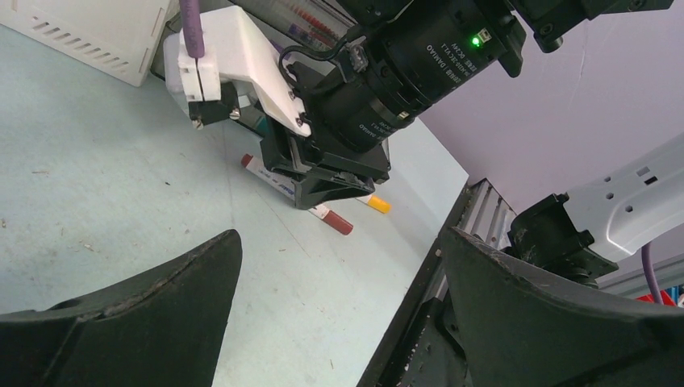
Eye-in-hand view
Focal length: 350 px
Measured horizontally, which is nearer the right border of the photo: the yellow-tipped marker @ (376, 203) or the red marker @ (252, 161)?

The yellow-tipped marker.

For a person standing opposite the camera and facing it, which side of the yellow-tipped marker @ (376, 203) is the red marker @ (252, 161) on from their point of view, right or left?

Right.

